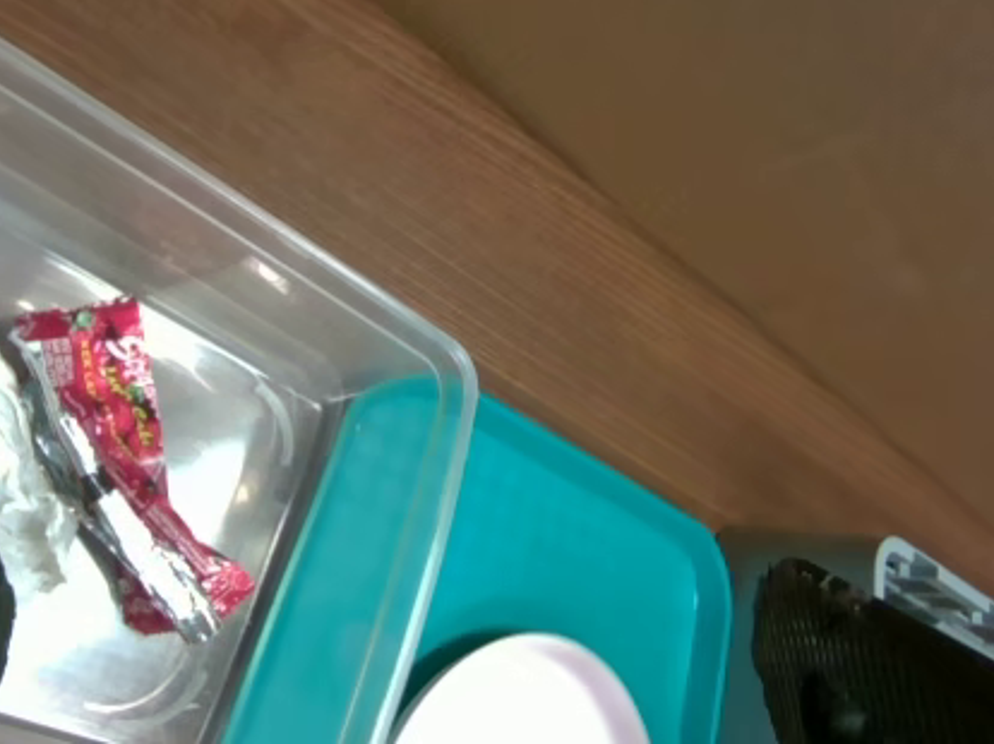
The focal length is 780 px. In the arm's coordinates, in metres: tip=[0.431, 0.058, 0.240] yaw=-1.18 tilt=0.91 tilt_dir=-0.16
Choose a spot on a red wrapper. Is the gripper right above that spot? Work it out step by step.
Red wrapper: at (87, 337)
Spot straight below the gripper: (26, 552)
Offset right in the picture ≈ 0.010 m
Offset up in the picture ≈ 0.078 m
Picture right, in the arm's axes = (cos(yaw), sin(yaw)) = (cos(-1.18), sin(-1.18)) = (0.381, -0.925)
Picture up, in the arm's axes = (-sin(yaw), cos(yaw)) = (0.925, 0.381)
Move = offset right × picture right + offset up × picture up = 0.010 × (0.381, -0.925) + 0.078 × (0.925, 0.381) = (0.076, 0.020) m
Target = tip + move = (0.431, 0.058) + (0.076, 0.020) = (0.507, 0.078) m
Distance to move = √(0.076² + 0.020²) = 0.079 m
Lined up (within 0.02 m)? 0.079 ≥ 0.02, so no
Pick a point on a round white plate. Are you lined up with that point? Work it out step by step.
Round white plate: at (531, 692)
Spot straight below the gripper: (26, 552)
Offset right in the picture ≈ 0.256 m
Offset up in the picture ≈ -0.070 m
Picture right, in the arm's axes = (cos(yaw), sin(yaw)) = (cos(-1.18), sin(-1.18)) = (0.381, -0.925)
Picture up, in the arm's axes = (-sin(yaw), cos(yaw)) = (0.925, 0.381)
Move = offset right × picture right + offset up × picture up = 0.256 × (0.381, -0.925) + (-0.070) × (0.925, 0.381) = (0.033, -0.263) m
Target = tip + move = (0.431, 0.058) + (0.033, -0.263) = (0.464, -0.205) m
Distance to move = √(0.033² + (-0.263)²) = 0.265 m
Lined up (within 0.02 m)? 0.265 ≥ 0.02, so no
